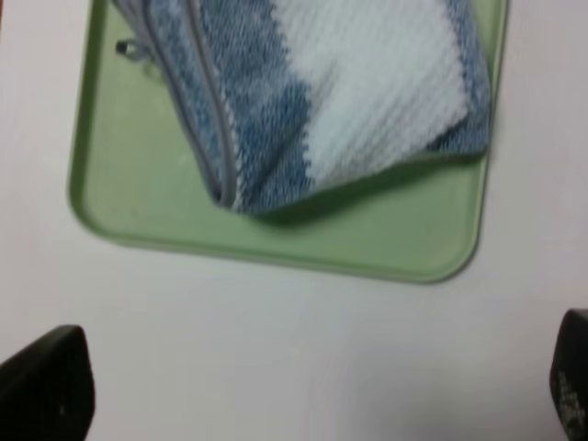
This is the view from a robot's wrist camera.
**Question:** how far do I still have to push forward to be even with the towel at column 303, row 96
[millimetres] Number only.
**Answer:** 203

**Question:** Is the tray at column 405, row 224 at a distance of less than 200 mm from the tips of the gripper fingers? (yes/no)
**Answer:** No

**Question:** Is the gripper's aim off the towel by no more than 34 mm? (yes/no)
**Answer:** Yes

